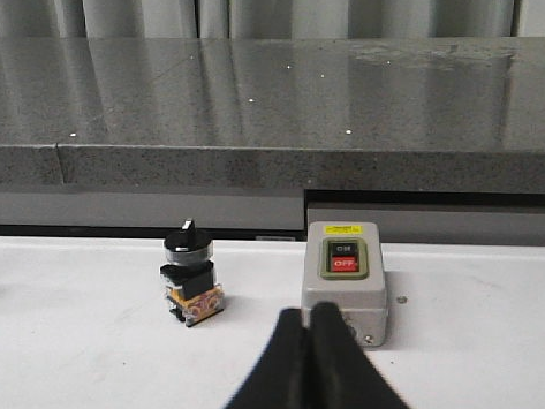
The additional distance from the camera to the surface at 269,176, beyond the surface at 216,307, is 69 millimeters.
